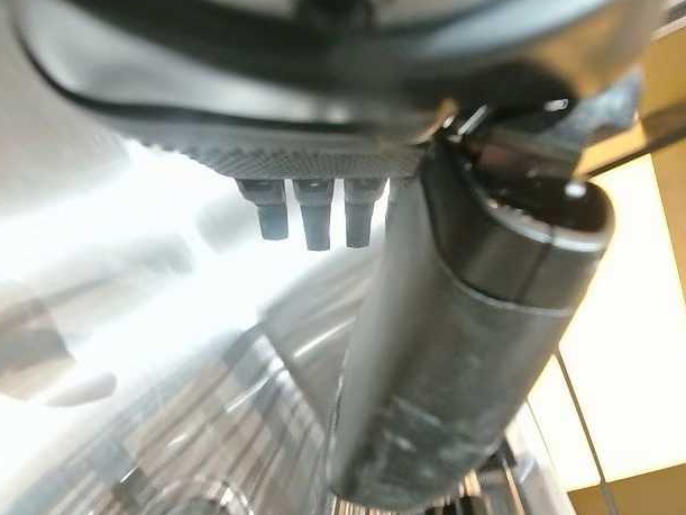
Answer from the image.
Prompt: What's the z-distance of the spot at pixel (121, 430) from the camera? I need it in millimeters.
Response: Approximately 216 millimeters.

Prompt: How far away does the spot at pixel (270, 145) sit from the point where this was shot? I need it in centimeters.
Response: Somewhere near 6.6 centimeters.

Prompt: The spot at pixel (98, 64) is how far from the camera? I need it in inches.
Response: I'd say 2.0 inches.

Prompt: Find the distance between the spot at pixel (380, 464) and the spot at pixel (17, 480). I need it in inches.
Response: I get 8.5 inches.

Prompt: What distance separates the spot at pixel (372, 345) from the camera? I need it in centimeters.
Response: Its depth is about 6.3 centimeters.

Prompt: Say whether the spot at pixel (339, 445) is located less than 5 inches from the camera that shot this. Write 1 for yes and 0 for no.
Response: 1

